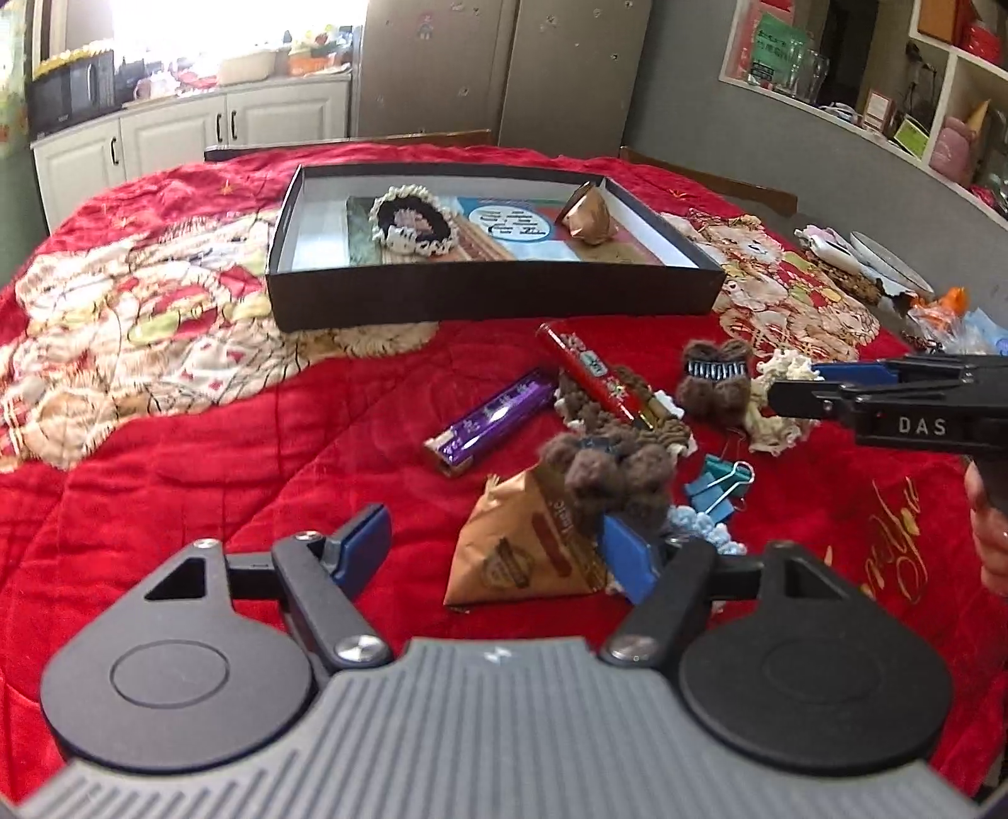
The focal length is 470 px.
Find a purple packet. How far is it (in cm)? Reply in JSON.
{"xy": [491, 422], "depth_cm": 21.3}
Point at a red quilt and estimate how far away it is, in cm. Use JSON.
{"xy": [162, 419], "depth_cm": 19.1}
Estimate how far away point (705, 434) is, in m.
0.238
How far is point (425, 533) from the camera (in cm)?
17.5
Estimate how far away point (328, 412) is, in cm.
21.4
